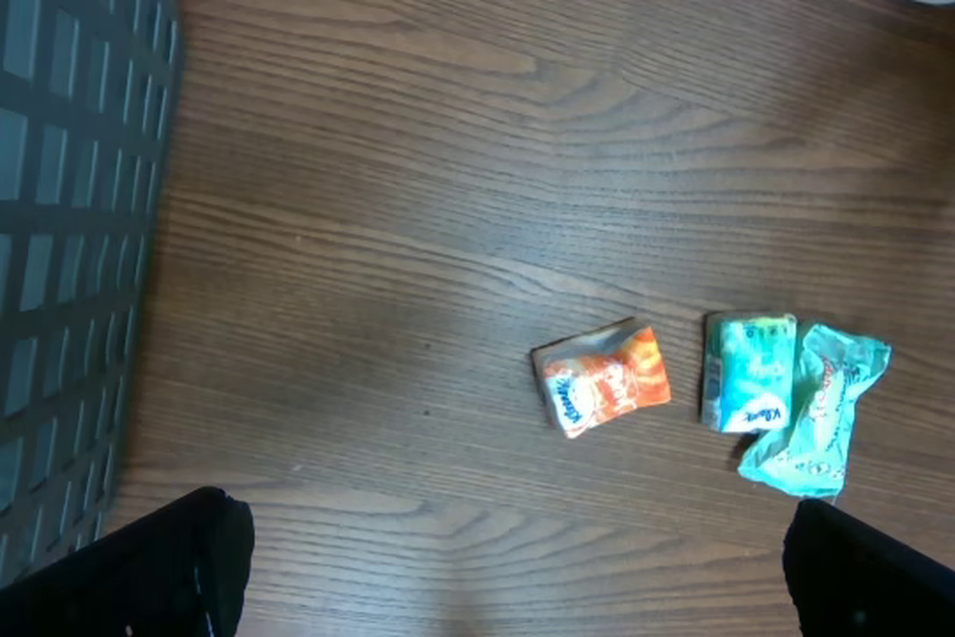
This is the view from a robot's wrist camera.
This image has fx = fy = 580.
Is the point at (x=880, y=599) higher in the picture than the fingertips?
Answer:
no
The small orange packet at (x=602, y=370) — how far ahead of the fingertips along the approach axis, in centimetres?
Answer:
22.2 cm
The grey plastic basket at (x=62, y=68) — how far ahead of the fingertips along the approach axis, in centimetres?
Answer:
13.4 cm
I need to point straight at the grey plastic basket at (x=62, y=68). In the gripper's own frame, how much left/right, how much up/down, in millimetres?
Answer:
left by 148 mm / up by 64 mm
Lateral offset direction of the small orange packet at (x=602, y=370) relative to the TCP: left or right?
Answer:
right
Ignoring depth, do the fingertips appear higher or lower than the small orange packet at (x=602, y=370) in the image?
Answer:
lower
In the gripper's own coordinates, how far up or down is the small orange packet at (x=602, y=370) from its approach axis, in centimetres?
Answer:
down by 10.5 cm
